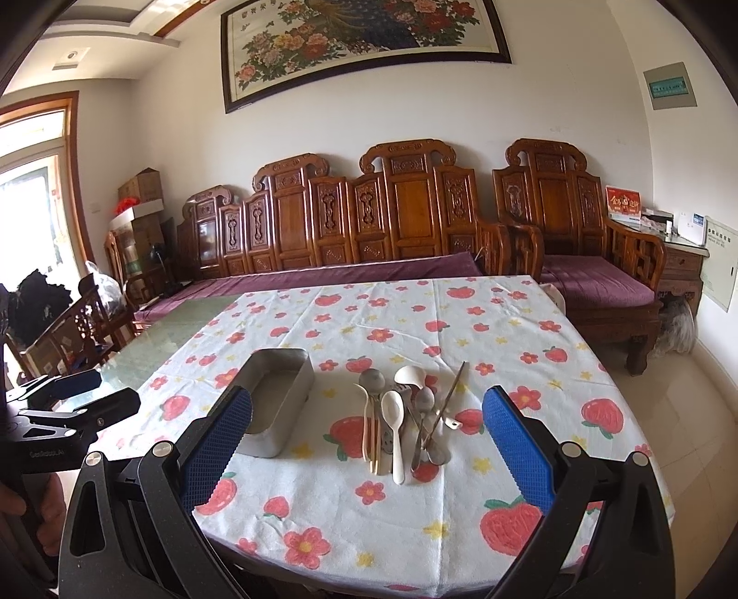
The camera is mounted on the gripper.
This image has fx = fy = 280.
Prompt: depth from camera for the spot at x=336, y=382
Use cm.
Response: 49.3 centimeters

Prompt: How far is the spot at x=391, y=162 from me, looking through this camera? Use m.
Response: 1.378 meters

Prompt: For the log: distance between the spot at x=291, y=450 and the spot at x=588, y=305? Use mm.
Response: 1034 millimeters

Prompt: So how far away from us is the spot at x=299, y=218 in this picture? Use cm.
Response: 157.1 centimeters

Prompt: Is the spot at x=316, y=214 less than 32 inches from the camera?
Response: No

